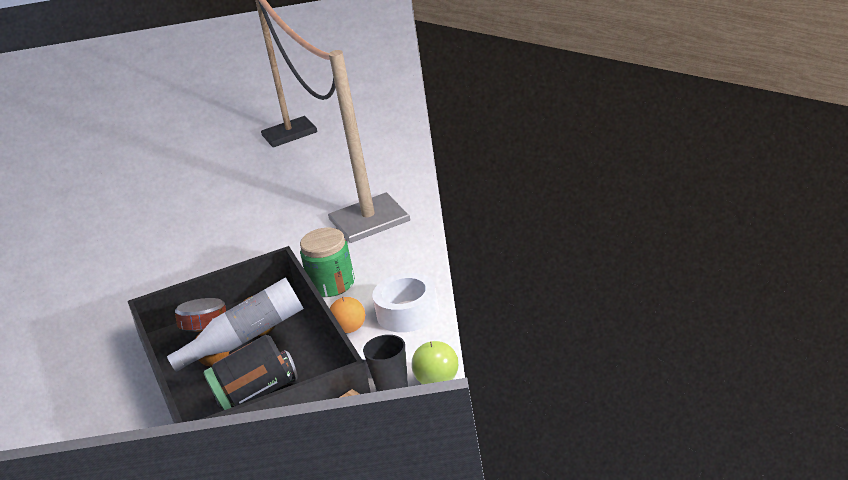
1. How far does the cup near (387, 362) lie from the point of view of this shot? In meters, please. Leave out the unit.
2.10
2. Work out how far the spot at pixel (165, 326) is from the camera's viewpoint. In meters, please. Leave out the unit.
2.43
3. Camera distance of the bottle near (240, 324)? In meters, please. Leave out the unit.
2.22
4. How far do you reckon the can near (198, 313) is from the cup near (387, 362)? In meters, please. Leave out the unit.
0.37
5. Could you estimate how far the spot at pixel (143, 333) is from the camera? In meters, please. Leave out the unit.
2.29
